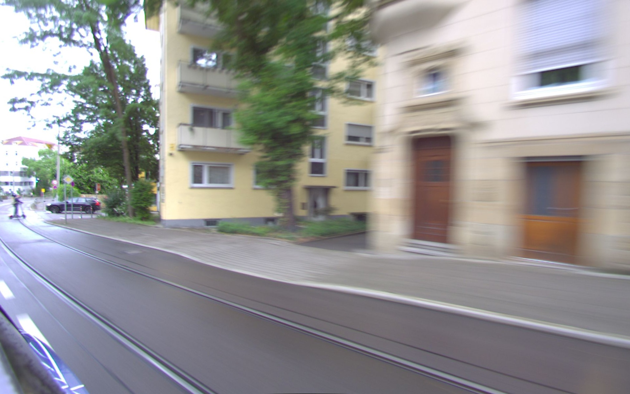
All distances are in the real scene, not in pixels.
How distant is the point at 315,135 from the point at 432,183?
5.22m

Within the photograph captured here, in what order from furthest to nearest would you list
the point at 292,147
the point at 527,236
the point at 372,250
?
the point at 292,147 → the point at 372,250 → the point at 527,236

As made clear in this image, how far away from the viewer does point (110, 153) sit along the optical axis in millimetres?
24993

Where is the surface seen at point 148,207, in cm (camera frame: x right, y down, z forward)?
(-1002, 71, 2032)

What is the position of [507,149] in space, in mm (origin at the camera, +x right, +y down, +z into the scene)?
(4022, -912, 6661)

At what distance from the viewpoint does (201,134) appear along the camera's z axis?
634 inches

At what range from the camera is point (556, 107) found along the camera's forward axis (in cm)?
620

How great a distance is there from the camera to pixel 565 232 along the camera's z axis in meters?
6.34

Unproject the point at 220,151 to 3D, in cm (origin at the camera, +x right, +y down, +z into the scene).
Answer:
(-454, -220, 1656)

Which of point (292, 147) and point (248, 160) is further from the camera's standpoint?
point (248, 160)

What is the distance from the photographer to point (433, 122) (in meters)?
7.62

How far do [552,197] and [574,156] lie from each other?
0.84 metres

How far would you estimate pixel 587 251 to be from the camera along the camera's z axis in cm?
618

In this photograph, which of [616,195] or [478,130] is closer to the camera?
[616,195]

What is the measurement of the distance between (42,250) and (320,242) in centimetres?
945

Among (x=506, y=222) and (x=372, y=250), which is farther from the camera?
(x=372, y=250)

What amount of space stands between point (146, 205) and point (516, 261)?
1974 cm

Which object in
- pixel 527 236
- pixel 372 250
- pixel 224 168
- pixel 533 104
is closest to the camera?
pixel 533 104

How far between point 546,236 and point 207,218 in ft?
49.4

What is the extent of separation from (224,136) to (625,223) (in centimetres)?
1505

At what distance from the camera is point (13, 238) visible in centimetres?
1469

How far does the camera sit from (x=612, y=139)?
5665 millimetres

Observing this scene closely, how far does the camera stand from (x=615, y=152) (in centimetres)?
559
